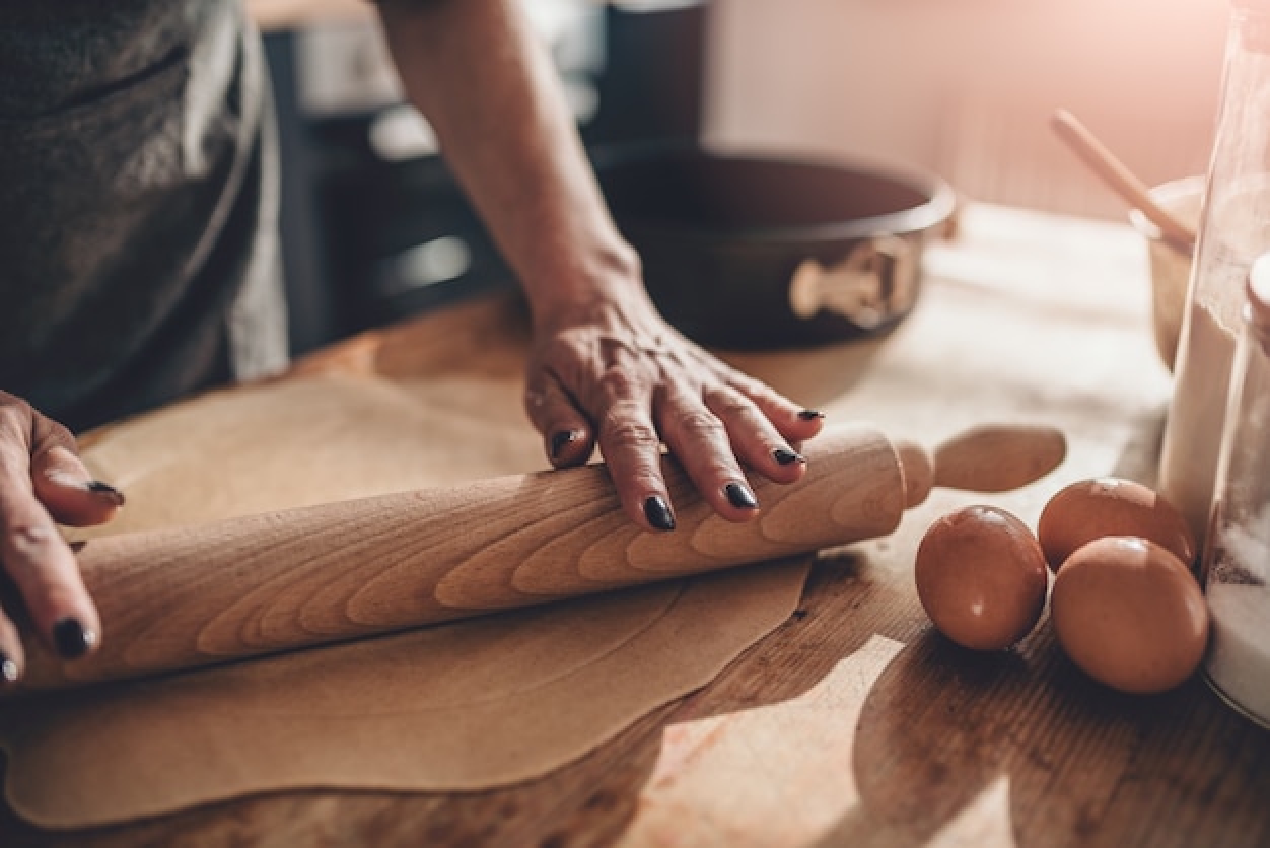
<question>What's nearer the camera in this picture, pixel <487, 412> or pixel <1072, 619>?
A: pixel <487, 412> B: pixel <1072, 619></question>
<answer>B</answer>
<question>Distance of pixel <33, 309> from the lens?
A: 1489mm B: 683mm C: 313mm D: 144mm</question>
<answer>B</answer>
<question>which one closer to camera, pixel <739, 333> or the brown egg at <1129, 613>?
A: pixel <739, 333> B: the brown egg at <1129, 613></question>
<answer>B</answer>
<question>Depth of the wooden rolling pin at <479, 548> from the viewer?
A: 1480mm B: 891mm C: 536mm D: 322mm</question>
<answer>C</answer>
<question>What is the distance between the wooden rolling pin at <479, 548> and the brown egg at <1129, 613>, measured point to point?
A: 119mm B: 196mm</question>
<answer>B</answer>
<question>Tell me how far it is between pixel <487, 412> and pixel <1072, 619>.
A: 285mm B: 158mm</question>
<answer>A</answer>
<question>I'd like to know the distance between pixel <33, 309> and pixel <739, 333>.
A: 146mm B: 37mm C: 290mm D: 73mm</question>
<answer>C</answer>
